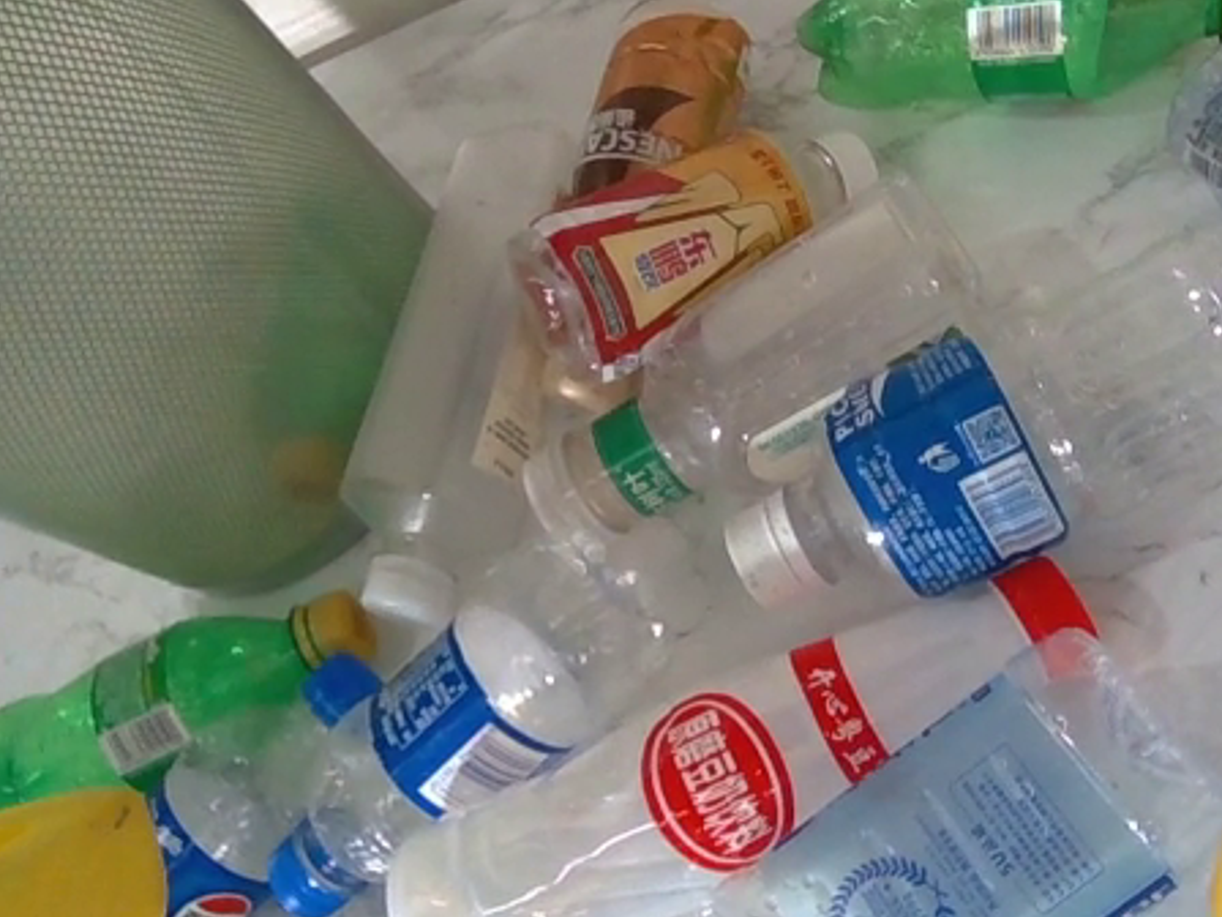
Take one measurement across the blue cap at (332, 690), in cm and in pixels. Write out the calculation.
True size ~ 2.3 cm
Edge pixels: (312, 706), (366, 665)
Size in the image = sqrt((366 - 312)**2 + (706 - 665)**2) = 68 px
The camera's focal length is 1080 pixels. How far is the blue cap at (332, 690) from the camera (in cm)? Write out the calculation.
Depth = focal length * true size / size in the image = 1080 * 2.3 / 68 = 36.5 cm
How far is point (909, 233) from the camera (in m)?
0.33
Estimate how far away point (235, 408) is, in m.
0.38
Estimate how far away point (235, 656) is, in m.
0.40
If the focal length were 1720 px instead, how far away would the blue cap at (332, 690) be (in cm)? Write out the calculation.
Depth = focal length * true size / size in the image = 1720 * 2.3 / 68 = 58.2 cm
